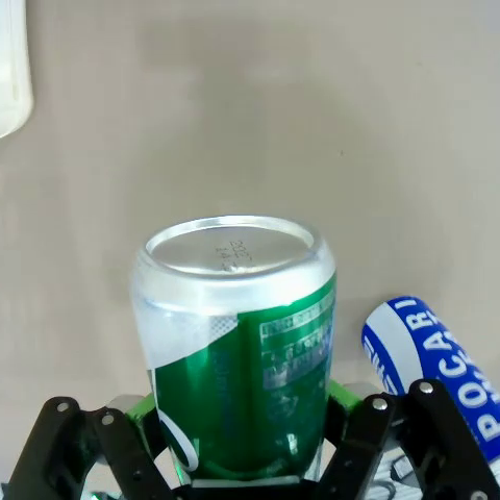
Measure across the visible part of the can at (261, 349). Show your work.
Real size ~ 5.2 cm
Endpoints: (144, 349), (331, 349)
Size in the image = 331 - 144 = 187 px
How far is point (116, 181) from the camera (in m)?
0.183
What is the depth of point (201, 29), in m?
0.158
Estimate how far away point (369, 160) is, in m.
0.197
